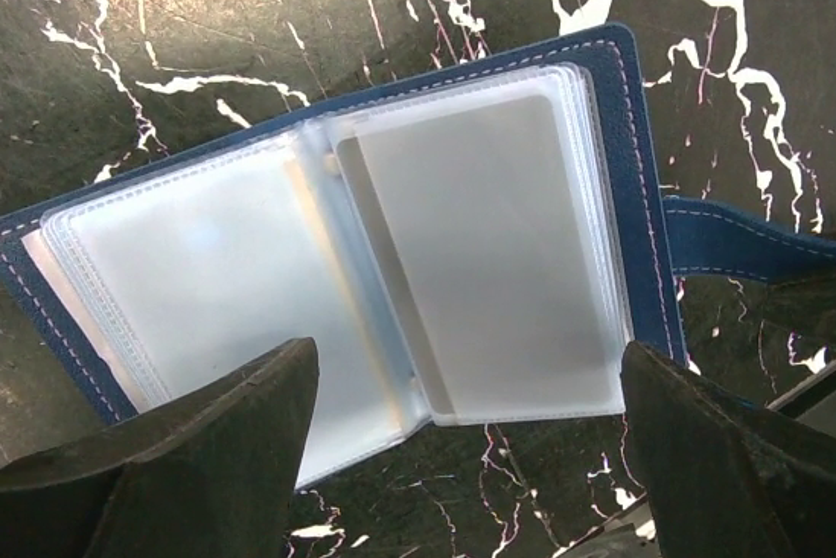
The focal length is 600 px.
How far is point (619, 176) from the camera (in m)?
0.134
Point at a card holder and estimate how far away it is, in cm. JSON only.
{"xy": [428, 232], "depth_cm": 15.1}
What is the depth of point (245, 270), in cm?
14.8
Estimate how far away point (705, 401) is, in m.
0.101
